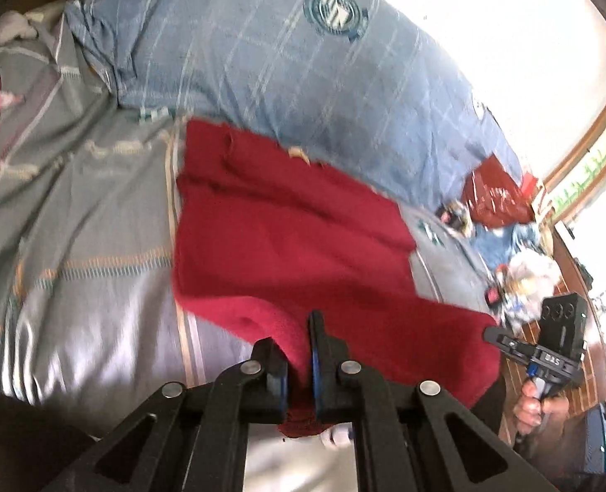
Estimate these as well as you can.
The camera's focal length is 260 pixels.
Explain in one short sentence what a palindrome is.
A palindrome is a word or phrase that reads the same forwards and backwards, such as "level".
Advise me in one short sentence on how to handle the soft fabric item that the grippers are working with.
Grip it gently by its edges and move both sides together so the fabric doesn't stretch or snag.
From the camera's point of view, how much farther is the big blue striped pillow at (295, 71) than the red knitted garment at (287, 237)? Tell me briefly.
Roughly 118 mm farther from the camera.
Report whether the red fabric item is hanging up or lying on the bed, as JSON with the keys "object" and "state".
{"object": "red fabric item", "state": "lying on the bed"}
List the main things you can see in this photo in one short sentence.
There is a dark red cloth item, a blue pillow, a grey patterned sheet, some clutter with a shiny dark red bag, and two black grippers, one held by a hand.
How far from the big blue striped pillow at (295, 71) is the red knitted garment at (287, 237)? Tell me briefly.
Roughly 351 mm in a straight line.
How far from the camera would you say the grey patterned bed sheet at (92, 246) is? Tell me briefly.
The grey patterned bed sheet at (92, 246) sits about 174 mm away.
